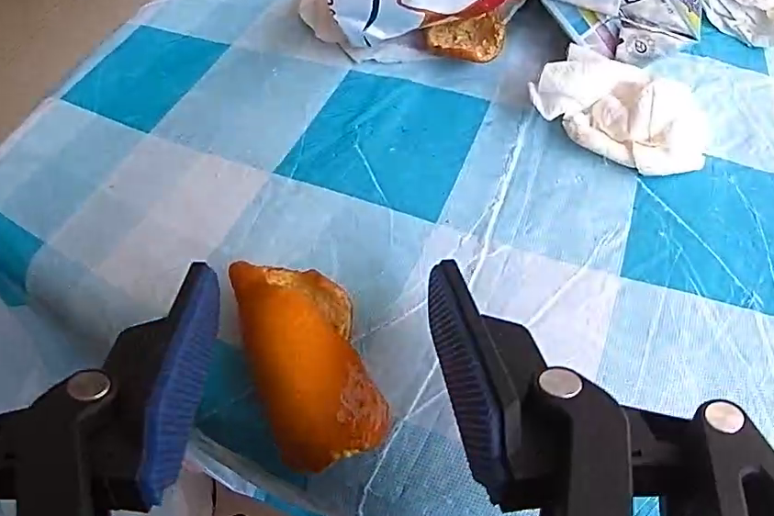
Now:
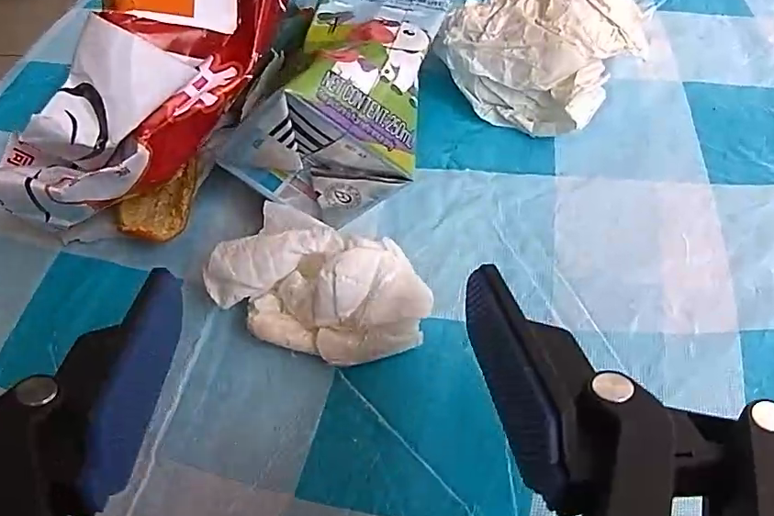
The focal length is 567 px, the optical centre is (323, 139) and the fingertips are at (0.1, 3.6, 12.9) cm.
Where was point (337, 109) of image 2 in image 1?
out of view
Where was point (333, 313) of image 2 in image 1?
[646, 129]
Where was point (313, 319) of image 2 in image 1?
[627, 134]
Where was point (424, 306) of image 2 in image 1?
[705, 141]
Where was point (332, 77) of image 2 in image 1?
out of view
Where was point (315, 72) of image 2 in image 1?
out of view
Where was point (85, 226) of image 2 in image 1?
[391, 44]
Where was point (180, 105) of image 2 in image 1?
out of view
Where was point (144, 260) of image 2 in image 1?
[450, 80]
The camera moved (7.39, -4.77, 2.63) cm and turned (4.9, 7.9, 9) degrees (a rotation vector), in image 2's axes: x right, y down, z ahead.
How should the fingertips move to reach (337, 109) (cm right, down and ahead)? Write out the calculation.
In image 1: out of view, so can't triangulate
Estimated depth ≈ 14.3 cm
Right of the camera = (x - centre x) · depth / focal length = (337 - 323) · 14.3 / 567 = 0.4 cm
Down from the camera = (y - centre y) · depth / focal length = (109 - 139) · 14.3 / 567 = -0.8 cm
Offset = (right, down, depth) - fingertips = (0.4, -0.8, 14.3) - (0.1, 3.6, 12.9) = (0.3, -4.4, 1.4) cm
Between the fingers? no
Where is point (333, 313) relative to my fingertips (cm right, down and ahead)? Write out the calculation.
In image 1: (646, 129)
Lens distortion: too large to triangulate
Estimated depth ≈ 13.9 cm
Right of the camera = (x - centre x) · depth / focal length = (333 - 323) · 13.9 / 567 = 0.2 cm
Down from the camera = (y - centre y) · depth / focal length = (313 - 139) · 13.9 / 567 = 4.3 cm
Offset = (right, down, depth) - fingertips = (0.2, 4.3, 13.9) - (0.1, 3.6, 12.9) = (0.1, 0.7, 1.0) cm
Between the fingers? maybe
